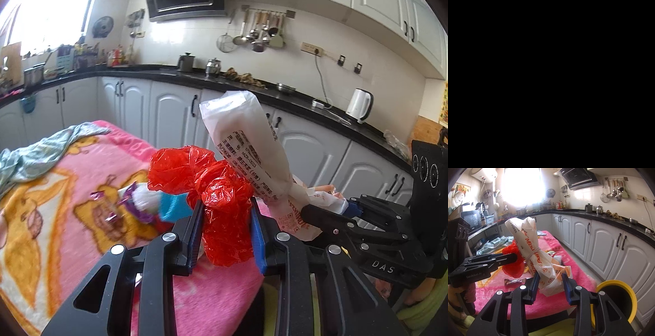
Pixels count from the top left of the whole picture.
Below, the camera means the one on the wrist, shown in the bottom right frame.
how far apart the brown wrapper at (512, 281) and pixel (570, 228)
Roughly is fine. Write numbers in words.
Answer:
One hundred thirteen centimetres
The white plastic bag at (530, 245) from the red bag at (512, 266), distance? Roughly is fine. Write numbers in words.
Answer:
Six centimetres
What depth does the camera see the red bag at (512, 266) at? Roughly is fine. Write numbers in words.
Answer:
Fourteen centimetres
Depth to the white plastic bag at (530, 245), please. Roughly is fine. Write numbers in words.
Answer:
Thirteen centimetres
Find the depth of the brown wrapper at (512, 281). Roughly is fine. Write numbers in words.
Answer:
Twenty-eight centimetres
Pixel (485, 227): more than 40 centimetres from the lens or not? Yes or no?
Answer:
Yes
What's the z-distance of pixel (490, 234) from the camera? Roughly is fine. Write numbers in words.
Answer:
One hundred forty-two centimetres
